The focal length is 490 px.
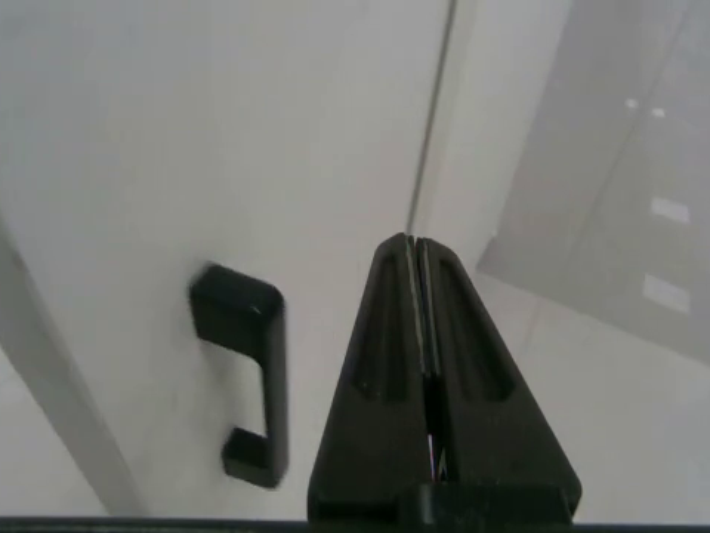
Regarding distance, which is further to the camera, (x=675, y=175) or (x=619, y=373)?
(x=619, y=373)

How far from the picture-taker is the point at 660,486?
0.764 m

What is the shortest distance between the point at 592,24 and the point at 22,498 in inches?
43.99

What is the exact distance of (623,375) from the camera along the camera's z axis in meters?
0.932

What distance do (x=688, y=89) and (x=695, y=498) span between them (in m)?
0.661

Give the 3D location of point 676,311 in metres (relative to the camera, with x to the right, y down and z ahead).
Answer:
(0.611, 0.086, 0.867)

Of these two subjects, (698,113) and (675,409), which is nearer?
(698,113)

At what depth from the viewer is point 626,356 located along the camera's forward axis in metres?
0.972

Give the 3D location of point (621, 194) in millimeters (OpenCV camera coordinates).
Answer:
(472, -127, 814)

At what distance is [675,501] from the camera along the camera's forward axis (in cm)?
74.6

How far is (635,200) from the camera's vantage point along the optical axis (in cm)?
80.8

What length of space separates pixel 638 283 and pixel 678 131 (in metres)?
0.291

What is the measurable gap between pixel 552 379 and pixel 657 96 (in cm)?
53.6

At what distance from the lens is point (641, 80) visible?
0.725 meters

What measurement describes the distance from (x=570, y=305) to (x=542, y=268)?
102 millimetres

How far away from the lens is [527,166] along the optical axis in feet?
2.875

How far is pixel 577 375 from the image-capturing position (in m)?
0.927

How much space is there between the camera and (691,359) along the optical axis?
89.9cm

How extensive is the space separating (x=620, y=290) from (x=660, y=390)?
21.7cm

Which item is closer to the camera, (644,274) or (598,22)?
(598,22)

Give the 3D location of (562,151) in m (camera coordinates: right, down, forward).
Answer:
(0.374, -0.206, 0.834)
